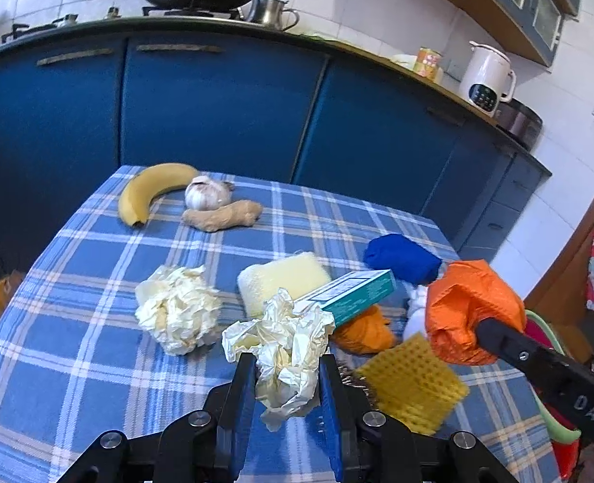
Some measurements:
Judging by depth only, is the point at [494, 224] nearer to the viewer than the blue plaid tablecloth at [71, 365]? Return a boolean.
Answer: False
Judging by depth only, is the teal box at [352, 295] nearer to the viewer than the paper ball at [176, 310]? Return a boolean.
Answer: False
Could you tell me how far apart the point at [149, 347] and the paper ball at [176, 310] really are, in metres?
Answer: 0.05 m.
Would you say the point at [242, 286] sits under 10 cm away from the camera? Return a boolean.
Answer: False
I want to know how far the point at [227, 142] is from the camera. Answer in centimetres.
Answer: 57 cm.
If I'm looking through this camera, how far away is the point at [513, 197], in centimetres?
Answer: 107 cm.
